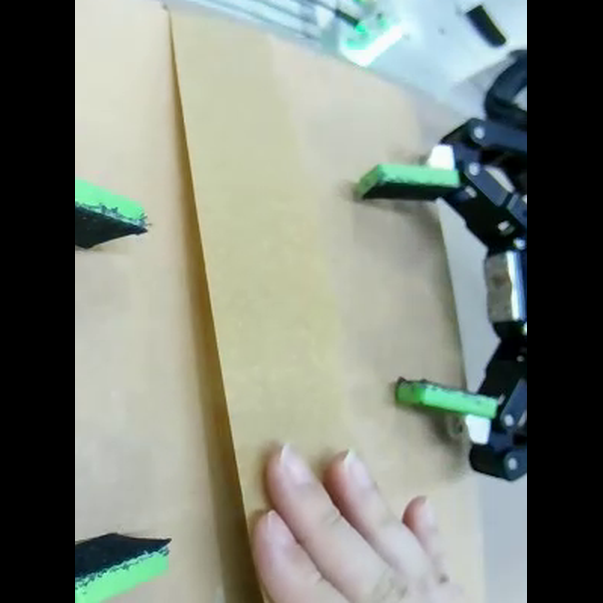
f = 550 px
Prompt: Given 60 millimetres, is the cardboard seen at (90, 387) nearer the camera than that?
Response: no

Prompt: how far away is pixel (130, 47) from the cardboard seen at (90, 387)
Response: Somewhere around 119 millimetres.

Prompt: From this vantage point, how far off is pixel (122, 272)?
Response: The camera is 157 millimetres from pixel (122, 272).

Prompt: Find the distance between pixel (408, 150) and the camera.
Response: 265 millimetres.

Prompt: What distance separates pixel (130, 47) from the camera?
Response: Maybe 176 millimetres.

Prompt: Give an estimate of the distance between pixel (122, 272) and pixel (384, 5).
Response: Best guess: 607 millimetres.

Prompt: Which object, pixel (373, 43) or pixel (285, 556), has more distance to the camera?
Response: Pixel (373, 43) sits farther back.

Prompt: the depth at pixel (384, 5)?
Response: 618 millimetres, roughly.

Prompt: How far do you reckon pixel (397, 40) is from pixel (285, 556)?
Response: The distance is about 616 millimetres.

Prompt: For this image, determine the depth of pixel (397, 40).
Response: 608 millimetres.

